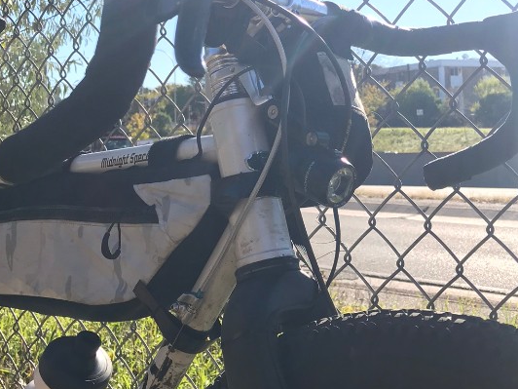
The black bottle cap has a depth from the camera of 0.971 metres.
